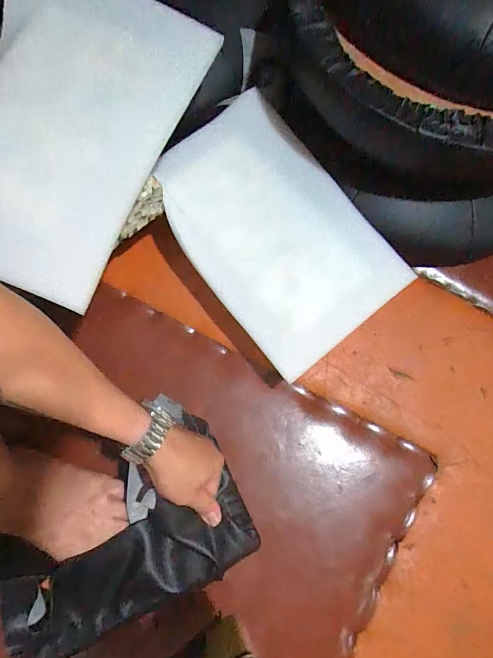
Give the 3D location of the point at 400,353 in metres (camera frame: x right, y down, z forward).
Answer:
(0.232, 0.037, 0.555)

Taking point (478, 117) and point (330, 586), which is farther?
point (330, 586)

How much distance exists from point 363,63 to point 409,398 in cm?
43.7

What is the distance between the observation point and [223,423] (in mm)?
538

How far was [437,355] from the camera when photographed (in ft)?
1.837

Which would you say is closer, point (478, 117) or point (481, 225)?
point (478, 117)

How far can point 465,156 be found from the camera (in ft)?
1.510

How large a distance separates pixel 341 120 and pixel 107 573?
0.628 m

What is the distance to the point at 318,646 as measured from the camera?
18.04 inches

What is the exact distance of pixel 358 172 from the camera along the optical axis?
52.0 cm

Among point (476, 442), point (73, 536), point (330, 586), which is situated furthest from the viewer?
point (476, 442)

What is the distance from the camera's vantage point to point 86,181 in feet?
1.454

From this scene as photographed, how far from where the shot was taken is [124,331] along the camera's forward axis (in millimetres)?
584

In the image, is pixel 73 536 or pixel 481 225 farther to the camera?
pixel 481 225

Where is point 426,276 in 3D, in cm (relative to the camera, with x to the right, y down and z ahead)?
(28.7, -8.4, 59.1)

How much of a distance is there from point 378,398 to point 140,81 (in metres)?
0.596

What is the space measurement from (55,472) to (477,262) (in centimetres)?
68.8

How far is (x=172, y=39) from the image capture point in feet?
1.595

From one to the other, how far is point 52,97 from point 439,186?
1.653 feet

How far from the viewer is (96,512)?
0.428 meters

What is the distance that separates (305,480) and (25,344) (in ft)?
1.278

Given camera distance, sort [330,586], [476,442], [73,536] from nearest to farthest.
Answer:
[73,536] → [330,586] → [476,442]

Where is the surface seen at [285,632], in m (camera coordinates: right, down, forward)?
(0.049, 0.385, 0.464)
